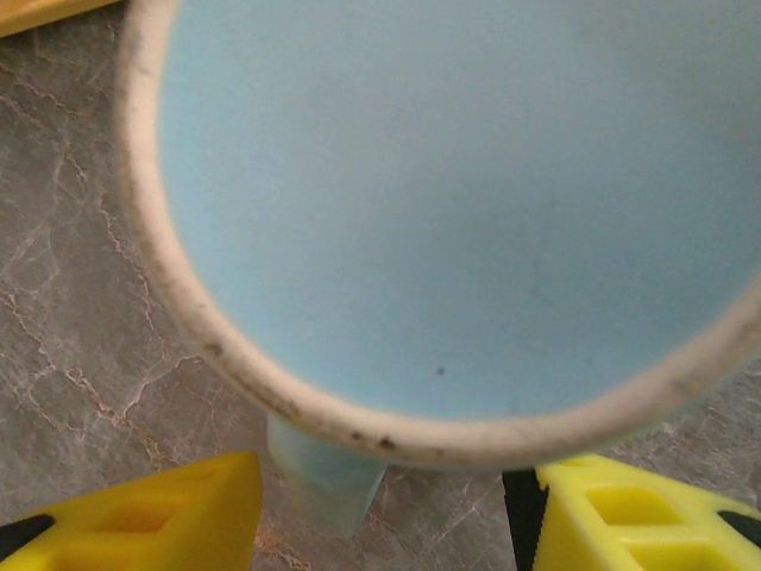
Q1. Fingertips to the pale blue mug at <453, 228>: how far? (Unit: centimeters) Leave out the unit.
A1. 6.8

